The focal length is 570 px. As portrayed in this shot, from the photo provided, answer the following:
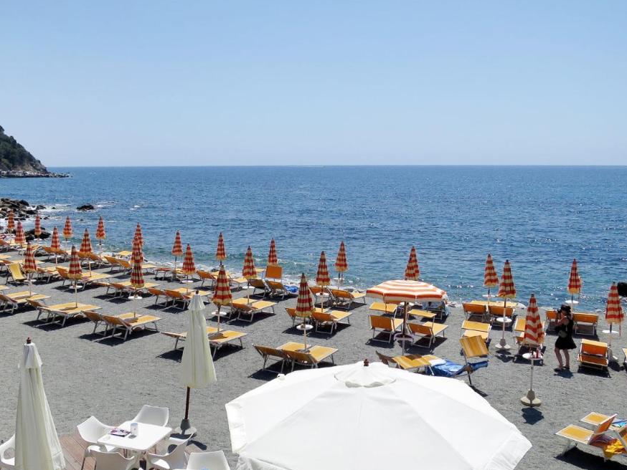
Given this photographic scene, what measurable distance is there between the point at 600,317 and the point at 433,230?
37.1 m

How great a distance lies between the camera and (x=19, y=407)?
5536 mm

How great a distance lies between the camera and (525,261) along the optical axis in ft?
132

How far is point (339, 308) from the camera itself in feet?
62.6

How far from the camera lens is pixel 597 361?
13163 mm

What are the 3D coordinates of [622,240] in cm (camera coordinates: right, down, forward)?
(2697, 54, 5131)

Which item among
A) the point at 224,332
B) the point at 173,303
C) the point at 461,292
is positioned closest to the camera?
the point at 224,332

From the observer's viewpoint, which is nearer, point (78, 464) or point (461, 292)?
point (78, 464)

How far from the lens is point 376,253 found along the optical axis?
137 feet

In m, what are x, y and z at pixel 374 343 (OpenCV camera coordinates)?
(1.61, 2.90, 15.19)

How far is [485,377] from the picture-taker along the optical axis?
1261 centimetres

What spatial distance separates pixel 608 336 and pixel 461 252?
87.1ft

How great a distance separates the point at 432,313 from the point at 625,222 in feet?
188

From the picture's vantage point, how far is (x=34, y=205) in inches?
2754

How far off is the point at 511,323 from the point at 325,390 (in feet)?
44.4

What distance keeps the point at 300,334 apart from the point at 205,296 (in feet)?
15.2

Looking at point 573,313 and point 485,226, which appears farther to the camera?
point 485,226

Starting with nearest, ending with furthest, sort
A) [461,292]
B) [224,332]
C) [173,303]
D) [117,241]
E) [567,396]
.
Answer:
[567,396] < [224,332] < [173,303] < [461,292] < [117,241]

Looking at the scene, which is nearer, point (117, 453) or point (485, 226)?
point (117, 453)

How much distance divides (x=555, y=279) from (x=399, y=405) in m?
31.8

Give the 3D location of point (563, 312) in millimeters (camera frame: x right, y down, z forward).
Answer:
(5736, 1786, 13348)

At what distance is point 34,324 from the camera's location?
16.1m

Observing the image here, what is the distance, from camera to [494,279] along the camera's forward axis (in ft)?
56.4
